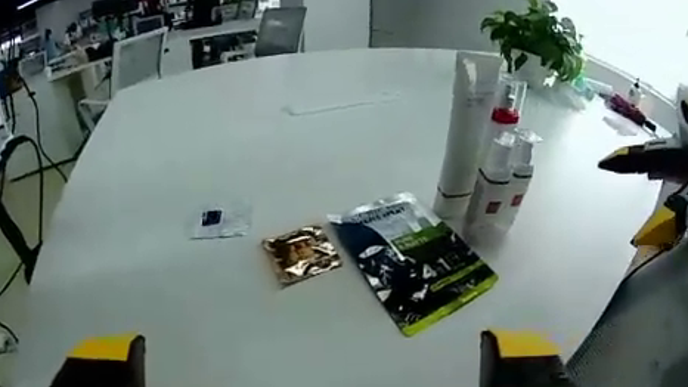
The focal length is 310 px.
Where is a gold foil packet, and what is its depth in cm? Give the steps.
Pixel: (301, 253)
Edge pixels: (272, 264), (331, 242)
Size in the image = sqrt((331 - 272)^2 + (264 - 242)^2) = 63 px
Real size: about 6.2 cm
Depth = focal length * real size / size in the image = 310 * 6.2 / 63 = 30.5 cm
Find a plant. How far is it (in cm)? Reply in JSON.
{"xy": [538, 33], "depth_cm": 70.1}
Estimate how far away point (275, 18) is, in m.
2.085
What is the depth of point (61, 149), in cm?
190.5
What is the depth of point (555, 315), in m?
0.215
